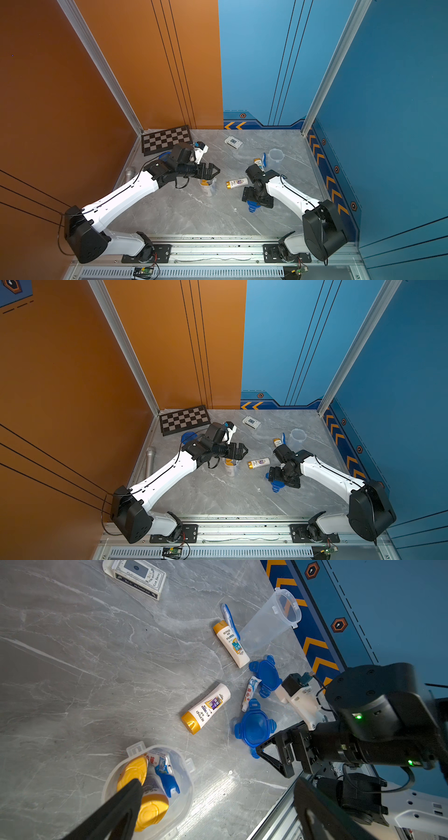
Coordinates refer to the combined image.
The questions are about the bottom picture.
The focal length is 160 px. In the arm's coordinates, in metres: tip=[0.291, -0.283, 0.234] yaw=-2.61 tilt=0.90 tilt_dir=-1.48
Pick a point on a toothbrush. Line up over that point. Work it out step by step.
Toothbrush: pixel (229, 619)
Going straight down, the gripper lands at: (180, 771)
Gap right in the picture ~ 0.136 m
Gap up in the picture ~ 0.339 m
Picture right, in the arm's axes = (cos(yaw), sin(yaw)) = (cos(-2.61), sin(-2.61)) = (-0.862, -0.507)
Picture up, in the arm's axes = (-sin(yaw), cos(yaw)) = (0.507, -0.862)
Move = gap right * picture right + gap up * picture up = 0.136 * (-0.862, -0.507) + 0.339 * (0.507, -0.862) = (0.055, -0.361) m
Target = tip + move = (0.291, -0.283) + (0.055, -0.361) = (0.346, -0.644) m
Length of the move = sqrt(0.055**2 + (-0.361)**2) = 0.365 m
Lined up before the move (within 0.02 m)? 0.365 >= 0.02, so no
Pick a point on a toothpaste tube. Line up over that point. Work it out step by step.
Toothpaste tube: pixel (251, 692)
Going straight down, the gripper lands at: (180, 771)
Gap right in the picture ~ 0.199 m
Gap up in the picture ~ 0.153 m
Picture right, in the arm's axes = (cos(yaw), sin(yaw)) = (cos(-2.61), sin(-2.61)) = (-0.862, -0.507)
Picture up, in the arm's axes = (-sin(yaw), cos(yaw)) = (0.507, -0.862)
Move = gap right * picture right + gap up * picture up = 0.199 * (-0.862, -0.507) + 0.153 * (0.507, -0.862) = (-0.094, -0.233) m
Target = tip + move = (0.291, -0.283) + (-0.094, -0.233) = (0.197, -0.516) m
Length of the move = sqrt((-0.094)**2 + (-0.233)**2) = 0.251 m
Lined up before the move (within 0.02 m)? 0.251 >= 0.02, so no
